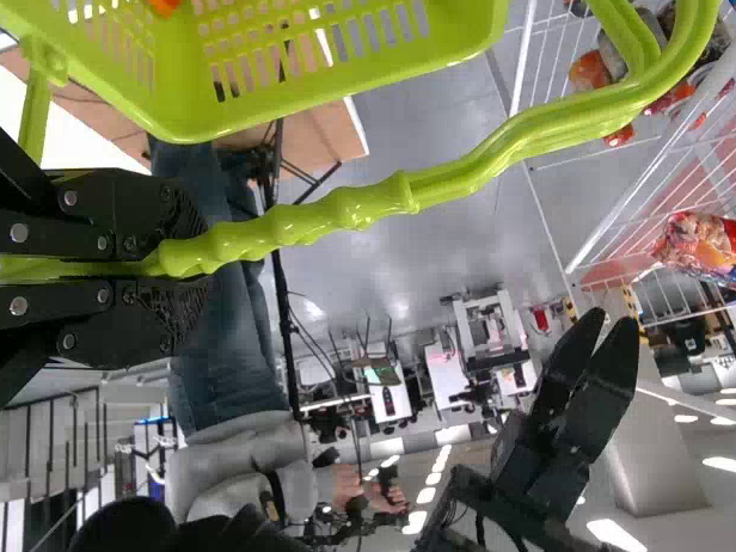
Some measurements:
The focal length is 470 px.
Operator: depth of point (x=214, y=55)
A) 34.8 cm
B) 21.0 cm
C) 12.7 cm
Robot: A
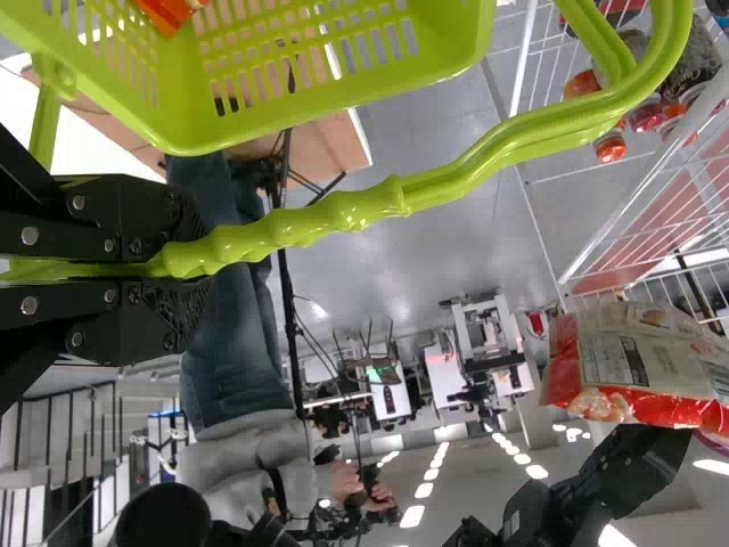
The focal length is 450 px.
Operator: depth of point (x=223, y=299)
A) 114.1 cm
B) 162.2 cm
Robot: A
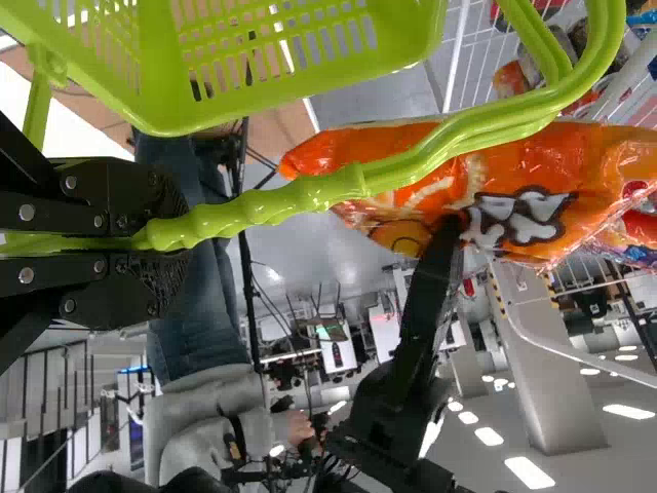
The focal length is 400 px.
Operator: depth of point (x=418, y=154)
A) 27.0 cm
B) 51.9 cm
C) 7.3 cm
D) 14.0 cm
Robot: D
